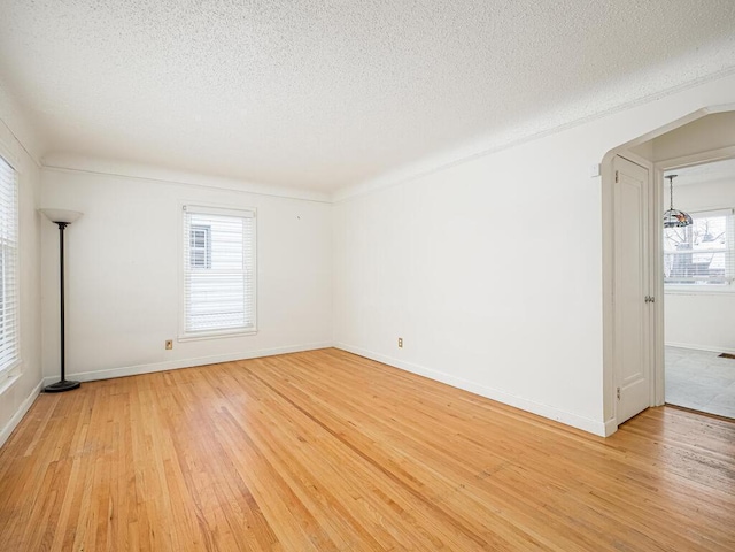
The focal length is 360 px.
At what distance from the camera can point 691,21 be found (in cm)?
191

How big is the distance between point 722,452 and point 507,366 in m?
1.48

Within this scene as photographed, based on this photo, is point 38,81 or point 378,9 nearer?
point 378,9

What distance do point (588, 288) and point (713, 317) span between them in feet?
15.1

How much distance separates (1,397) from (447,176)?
168 inches

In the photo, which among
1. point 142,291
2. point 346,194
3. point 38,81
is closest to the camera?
point 38,81

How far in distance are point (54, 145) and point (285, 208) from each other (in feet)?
8.86

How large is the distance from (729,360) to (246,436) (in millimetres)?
6212

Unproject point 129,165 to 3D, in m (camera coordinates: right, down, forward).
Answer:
(-2.86, -1.33, 4.36)

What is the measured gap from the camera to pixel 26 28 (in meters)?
1.98

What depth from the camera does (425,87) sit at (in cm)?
263

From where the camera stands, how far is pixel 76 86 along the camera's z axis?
8.54 feet

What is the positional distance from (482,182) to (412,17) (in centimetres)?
197

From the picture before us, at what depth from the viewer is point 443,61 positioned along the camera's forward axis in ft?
7.54

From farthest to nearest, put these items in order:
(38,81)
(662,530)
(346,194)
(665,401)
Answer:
1. (346,194)
2. (665,401)
3. (38,81)
4. (662,530)

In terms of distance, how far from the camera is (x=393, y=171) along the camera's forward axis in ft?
15.3

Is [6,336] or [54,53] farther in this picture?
[6,336]

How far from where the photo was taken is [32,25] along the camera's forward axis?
196cm

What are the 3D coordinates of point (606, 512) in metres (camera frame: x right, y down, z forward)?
(1.20, 1.19, 1.83)

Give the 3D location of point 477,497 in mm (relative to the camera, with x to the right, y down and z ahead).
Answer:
(592, 1194, 1961)

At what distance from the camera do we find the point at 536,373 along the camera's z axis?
3.12 metres

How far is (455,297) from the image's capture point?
390 centimetres

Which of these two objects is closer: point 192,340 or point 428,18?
point 428,18
